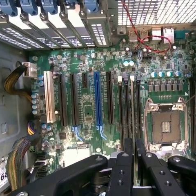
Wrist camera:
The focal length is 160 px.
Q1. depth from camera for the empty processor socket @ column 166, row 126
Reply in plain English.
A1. The depth is 0.284 metres.

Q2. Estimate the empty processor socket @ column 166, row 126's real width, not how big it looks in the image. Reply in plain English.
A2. Approximately 0.050 metres.

